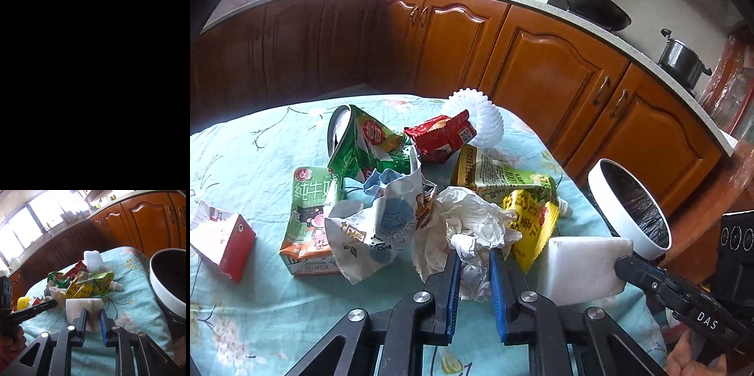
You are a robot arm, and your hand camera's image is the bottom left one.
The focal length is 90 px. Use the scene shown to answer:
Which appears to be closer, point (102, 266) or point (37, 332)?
point (37, 332)

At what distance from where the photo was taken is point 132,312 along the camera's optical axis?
5.50 inches

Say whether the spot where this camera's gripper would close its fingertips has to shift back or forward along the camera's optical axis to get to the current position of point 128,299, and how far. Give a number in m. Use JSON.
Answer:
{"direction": "forward", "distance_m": 0.037}

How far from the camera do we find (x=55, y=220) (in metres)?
1.448

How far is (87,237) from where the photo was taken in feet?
4.526

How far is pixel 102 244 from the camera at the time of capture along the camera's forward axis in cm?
144.1

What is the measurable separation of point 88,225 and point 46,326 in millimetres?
1538

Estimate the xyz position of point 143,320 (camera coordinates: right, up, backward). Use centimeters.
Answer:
(8.3, -5.9, -11.7)

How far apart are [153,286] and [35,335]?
1.098 feet

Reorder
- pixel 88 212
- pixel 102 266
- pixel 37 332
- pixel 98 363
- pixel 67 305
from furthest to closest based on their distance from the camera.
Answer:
pixel 88 212 → pixel 102 266 → pixel 37 332 → pixel 67 305 → pixel 98 363

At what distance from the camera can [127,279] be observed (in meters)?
0.206

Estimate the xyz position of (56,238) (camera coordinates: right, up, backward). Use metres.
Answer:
(-0.594, 0.732, -1.222)

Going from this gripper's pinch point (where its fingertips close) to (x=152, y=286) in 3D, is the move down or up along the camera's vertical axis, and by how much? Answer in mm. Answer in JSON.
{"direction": "up", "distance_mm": 38}

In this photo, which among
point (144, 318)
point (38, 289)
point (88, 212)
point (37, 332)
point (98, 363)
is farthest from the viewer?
point (88, 212)

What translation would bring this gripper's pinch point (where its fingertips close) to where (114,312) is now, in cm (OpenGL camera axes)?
(4.0, -1.1, -3.2)

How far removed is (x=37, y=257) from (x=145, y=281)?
1564 millimetres

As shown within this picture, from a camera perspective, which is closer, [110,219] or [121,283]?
[121,283]

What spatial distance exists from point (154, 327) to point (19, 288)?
137.7 cm

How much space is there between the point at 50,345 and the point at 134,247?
0.954 meters

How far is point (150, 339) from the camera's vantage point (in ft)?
0.179

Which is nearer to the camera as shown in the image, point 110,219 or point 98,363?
point 98,363

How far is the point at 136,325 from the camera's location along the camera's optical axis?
0.118 metres

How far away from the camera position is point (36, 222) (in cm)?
136.8

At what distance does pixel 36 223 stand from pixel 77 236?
1.220m

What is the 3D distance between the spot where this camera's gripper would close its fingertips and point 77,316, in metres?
0.028

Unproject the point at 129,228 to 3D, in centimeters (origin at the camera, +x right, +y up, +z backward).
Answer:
(33.6, 50.8, -64.8)

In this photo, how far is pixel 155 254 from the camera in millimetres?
174
